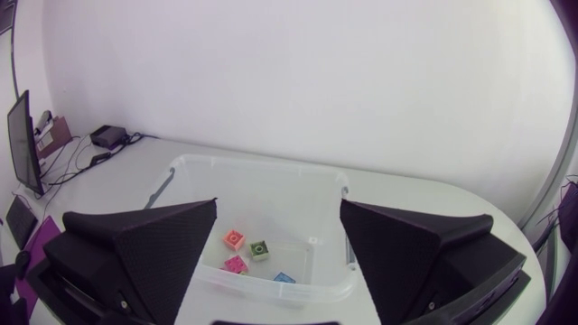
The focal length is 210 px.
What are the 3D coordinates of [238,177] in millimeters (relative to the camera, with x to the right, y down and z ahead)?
(-70, 42, 336)

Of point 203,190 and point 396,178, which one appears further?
point 396,178

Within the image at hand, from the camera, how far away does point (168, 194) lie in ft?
0.970

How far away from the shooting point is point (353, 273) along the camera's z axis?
170 mm

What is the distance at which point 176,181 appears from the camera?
31.6cm

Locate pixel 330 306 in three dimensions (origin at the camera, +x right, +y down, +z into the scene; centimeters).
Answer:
(8.3, 26.2, 26.9)

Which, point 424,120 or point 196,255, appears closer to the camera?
point 196,255

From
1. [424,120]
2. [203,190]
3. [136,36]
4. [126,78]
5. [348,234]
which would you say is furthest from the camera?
[126,78]

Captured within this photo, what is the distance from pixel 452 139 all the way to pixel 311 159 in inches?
17.96

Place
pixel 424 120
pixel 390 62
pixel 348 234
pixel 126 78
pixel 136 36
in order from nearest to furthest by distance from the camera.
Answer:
1. pixel 348 234
2. pixel 390 62
3. pixel 424 120
4. pixel 136 36
5. pixel 126 78

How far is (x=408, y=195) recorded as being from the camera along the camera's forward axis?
48.7 cm

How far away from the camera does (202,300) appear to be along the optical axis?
27.1 centimetres

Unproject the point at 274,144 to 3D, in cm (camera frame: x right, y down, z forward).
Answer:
(-2.1, -2.2, 64.0)

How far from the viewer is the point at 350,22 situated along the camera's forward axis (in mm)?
393

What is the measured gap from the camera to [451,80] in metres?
0.376

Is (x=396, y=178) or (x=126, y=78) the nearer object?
(x=396, y=178)

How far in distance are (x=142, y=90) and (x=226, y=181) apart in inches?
25.56

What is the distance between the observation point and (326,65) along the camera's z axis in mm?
469

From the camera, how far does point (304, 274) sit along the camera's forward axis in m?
0.326

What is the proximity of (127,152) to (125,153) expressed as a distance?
14 mm

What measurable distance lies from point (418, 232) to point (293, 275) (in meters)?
0.343

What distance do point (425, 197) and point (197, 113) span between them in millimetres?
773

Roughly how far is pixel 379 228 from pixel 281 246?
0.353 metres
